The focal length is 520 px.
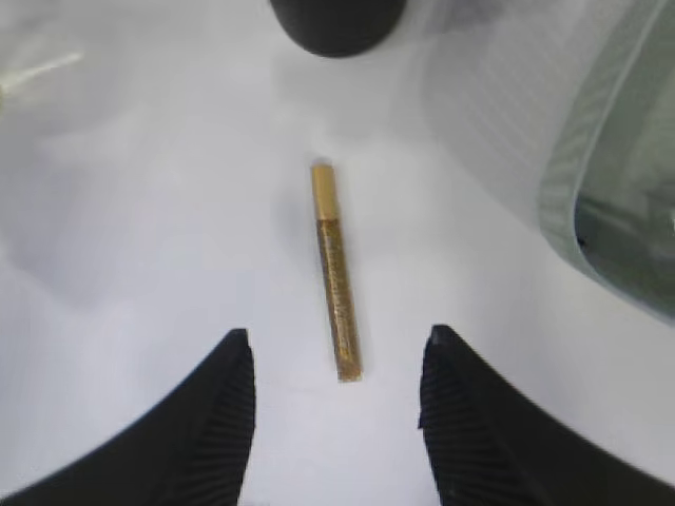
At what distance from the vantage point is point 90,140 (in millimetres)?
319

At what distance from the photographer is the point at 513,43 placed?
0.967 feet

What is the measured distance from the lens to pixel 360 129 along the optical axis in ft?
1.00

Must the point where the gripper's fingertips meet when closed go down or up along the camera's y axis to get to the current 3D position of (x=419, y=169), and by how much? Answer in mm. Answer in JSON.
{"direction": "up", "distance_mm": 62}

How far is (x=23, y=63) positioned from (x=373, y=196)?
231mm

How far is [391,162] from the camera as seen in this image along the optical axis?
303mm

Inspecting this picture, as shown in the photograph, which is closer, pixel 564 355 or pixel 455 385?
pixel 455 385

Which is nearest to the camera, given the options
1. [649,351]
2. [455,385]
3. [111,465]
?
[111,465]

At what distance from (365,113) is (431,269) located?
9.9 cm

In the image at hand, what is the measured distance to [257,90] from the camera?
309 mm

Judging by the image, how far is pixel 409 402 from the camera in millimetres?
307

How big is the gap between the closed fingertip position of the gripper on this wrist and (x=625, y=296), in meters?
0.14

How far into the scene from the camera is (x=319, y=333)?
31.0 cm

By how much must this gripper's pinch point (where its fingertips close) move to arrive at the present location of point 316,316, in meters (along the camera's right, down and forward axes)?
(-0.013, 0.025, 0.188)

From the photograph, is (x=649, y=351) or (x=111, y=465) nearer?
(x=111, y=465)

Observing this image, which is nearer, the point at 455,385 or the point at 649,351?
the point at 455,385

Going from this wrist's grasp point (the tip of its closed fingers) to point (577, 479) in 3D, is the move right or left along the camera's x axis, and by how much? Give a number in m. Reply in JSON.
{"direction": "right", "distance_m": 0.030}

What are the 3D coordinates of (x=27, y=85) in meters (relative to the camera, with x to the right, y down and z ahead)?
(-0.192, -0.091, 0.322)

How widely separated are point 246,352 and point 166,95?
248mm

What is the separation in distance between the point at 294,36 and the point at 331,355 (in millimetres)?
185

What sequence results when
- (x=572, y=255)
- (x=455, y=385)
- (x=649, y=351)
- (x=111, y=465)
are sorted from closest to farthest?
1. (x=111, y=465)
2. (x=455, y=385)
3. (x=572, y=255)
4. (x=649, y=351)

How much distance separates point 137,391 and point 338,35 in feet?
0.79

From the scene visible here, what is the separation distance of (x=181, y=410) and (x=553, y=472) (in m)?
0.06

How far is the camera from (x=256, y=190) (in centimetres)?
31.0

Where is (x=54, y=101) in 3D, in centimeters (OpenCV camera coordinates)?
(-17.5, -8.0, 32.0)

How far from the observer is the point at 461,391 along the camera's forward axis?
89 millimetres

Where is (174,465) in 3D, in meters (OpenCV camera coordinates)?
(-0.022, 0.031, 0.068)
